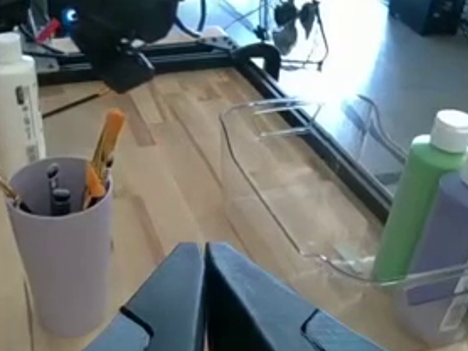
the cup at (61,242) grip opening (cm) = 7
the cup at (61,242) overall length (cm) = 14
